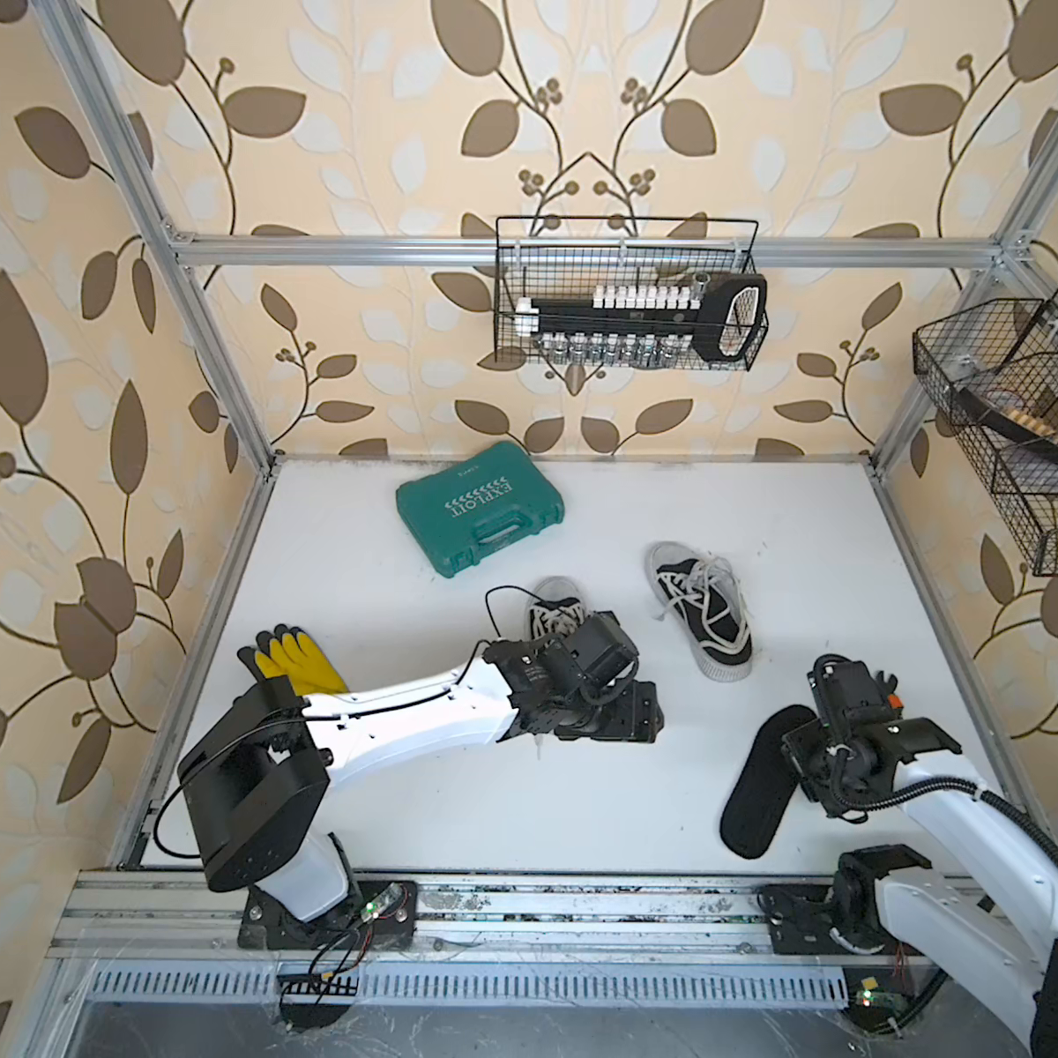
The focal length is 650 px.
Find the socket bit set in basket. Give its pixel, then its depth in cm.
(722, 316), 85.0 cm
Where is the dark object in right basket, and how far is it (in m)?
(964, 404), 0.783 m
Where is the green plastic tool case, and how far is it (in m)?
(471, 508), 1.089 m
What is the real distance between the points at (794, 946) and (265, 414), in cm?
114.0
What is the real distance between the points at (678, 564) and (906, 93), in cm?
67.8
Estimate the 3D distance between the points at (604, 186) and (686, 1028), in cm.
101.8
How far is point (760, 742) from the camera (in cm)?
87.2
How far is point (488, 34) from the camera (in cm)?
75.2
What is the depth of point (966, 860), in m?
0.523
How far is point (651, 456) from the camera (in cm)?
124.5
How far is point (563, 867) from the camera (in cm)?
79.2
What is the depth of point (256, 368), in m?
1.118
